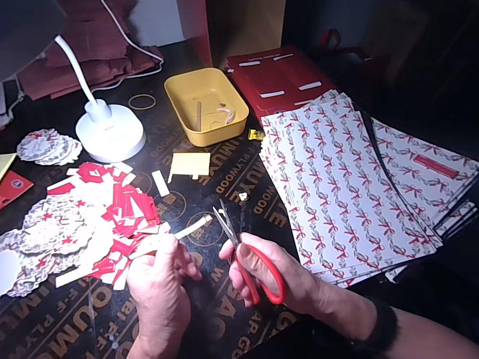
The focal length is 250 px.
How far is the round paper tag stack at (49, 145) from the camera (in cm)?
51.5
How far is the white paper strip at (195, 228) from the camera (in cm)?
33.1
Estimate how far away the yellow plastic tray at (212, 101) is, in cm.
56.2
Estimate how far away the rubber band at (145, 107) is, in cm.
61.4
